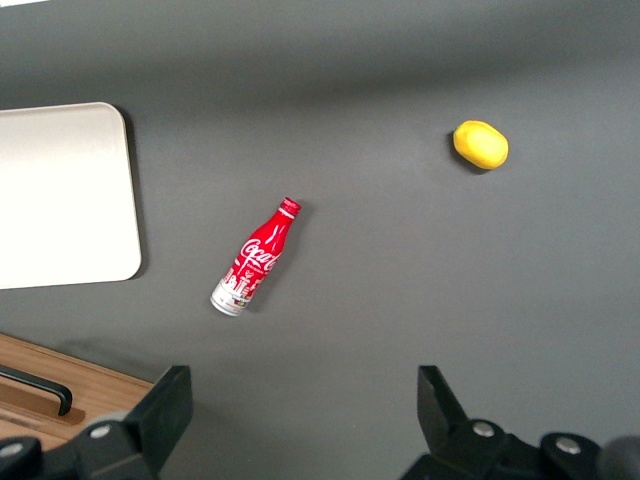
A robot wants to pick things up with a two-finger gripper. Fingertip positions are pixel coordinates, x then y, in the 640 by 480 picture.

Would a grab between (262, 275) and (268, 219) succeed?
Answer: No

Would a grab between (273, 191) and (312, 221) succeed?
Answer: No

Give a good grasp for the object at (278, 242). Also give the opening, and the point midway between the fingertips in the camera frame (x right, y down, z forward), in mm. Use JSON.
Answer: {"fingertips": [[240, 241], [280, 268]], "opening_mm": 72, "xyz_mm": [-95, 21, 574]}

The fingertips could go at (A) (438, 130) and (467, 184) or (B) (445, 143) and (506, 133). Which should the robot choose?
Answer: B

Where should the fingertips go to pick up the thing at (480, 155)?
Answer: [[461, 166], [494, 125]]

